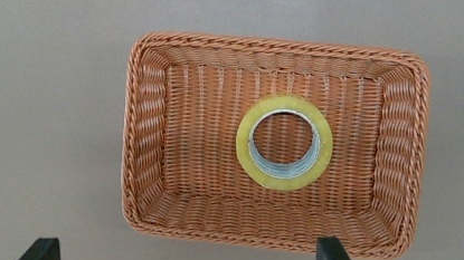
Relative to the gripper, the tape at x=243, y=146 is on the right.
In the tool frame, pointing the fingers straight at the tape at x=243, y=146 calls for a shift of 1.6 inches to the right and 1.6 inches down.
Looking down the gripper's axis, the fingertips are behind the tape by 13.3 inches.
